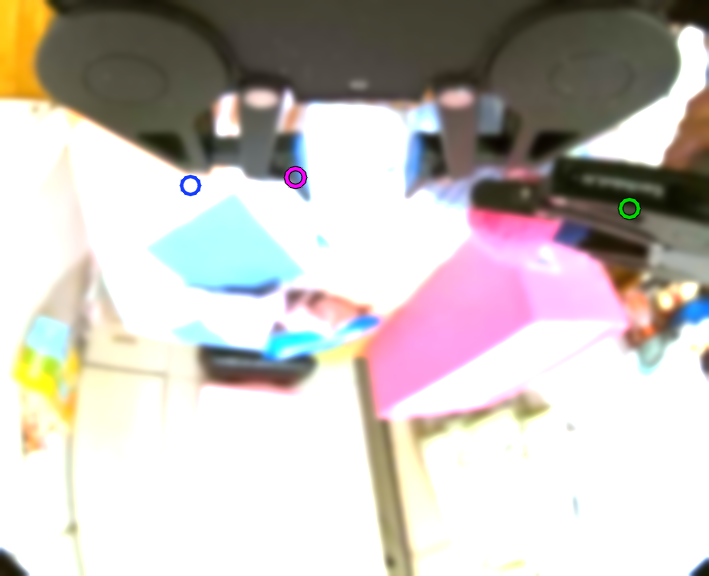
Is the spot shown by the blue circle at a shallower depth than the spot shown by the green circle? No.
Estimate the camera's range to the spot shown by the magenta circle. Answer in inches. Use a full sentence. The range from the camera to the spot shown by the magenta circle is 4.3 in.
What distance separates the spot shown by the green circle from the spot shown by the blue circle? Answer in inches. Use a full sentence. The actual distance between the spot shown by the green circle and the spot shown by the blue circle is close to 10.0 in.
